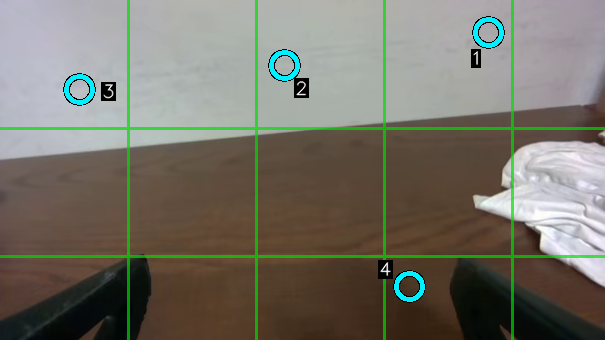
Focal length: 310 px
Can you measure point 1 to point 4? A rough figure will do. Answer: Estimated: 48 centimeters.
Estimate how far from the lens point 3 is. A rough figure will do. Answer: The depth is 57 centimeters.
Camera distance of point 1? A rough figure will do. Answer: 52 centimeters, roughly.
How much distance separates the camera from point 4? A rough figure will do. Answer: 28 centimeters, roughly.
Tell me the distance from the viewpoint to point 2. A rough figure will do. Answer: Around 55 centimeters.
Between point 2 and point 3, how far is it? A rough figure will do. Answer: Roughly 39 centimeters in a straight line.
